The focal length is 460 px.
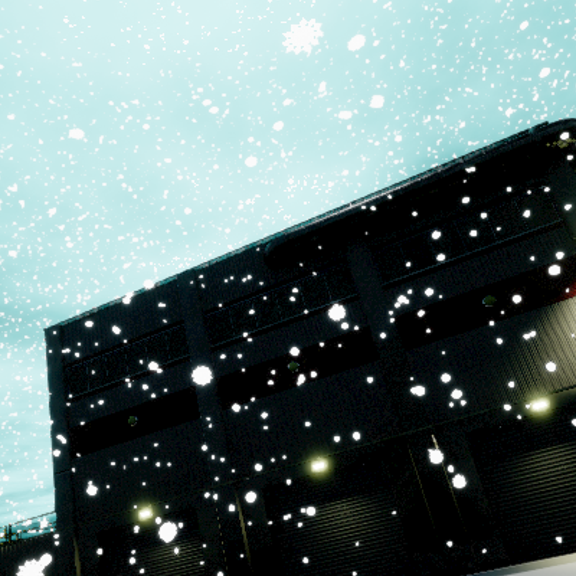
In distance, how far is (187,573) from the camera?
17452mm

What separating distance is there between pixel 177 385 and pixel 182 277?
5192 mm

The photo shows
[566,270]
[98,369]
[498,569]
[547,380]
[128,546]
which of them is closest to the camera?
[498,569]

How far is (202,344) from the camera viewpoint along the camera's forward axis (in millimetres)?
20522

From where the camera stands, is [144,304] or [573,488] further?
[144,304]

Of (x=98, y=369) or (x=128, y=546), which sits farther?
(x=98, y=369)

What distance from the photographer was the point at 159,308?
22299mm

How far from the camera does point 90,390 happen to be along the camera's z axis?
21891mm

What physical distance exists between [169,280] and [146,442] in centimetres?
773

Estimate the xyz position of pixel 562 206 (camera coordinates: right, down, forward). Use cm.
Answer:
(1018, -288, 1761)

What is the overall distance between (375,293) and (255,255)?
5989 millimetres

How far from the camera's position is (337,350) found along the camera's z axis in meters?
18.6

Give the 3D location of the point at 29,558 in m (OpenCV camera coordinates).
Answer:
(-11.83, 12.39, 19.66)

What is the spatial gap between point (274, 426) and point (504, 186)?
43.6ft

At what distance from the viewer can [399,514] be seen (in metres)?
15.5

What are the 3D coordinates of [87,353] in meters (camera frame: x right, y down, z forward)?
(-10.05, 3.41, 22.77)

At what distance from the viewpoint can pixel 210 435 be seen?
1878 centimetres

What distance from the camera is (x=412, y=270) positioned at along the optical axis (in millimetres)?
18955

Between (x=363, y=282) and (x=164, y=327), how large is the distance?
9.58 meters

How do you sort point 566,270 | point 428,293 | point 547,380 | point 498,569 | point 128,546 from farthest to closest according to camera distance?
point 128,546 → point 566,270 → point 547,380 → point 498,569 → point 428,293

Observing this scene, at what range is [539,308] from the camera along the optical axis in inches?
657

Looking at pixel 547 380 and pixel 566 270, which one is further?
pixel 566 270

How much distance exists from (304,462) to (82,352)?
42.1 feet
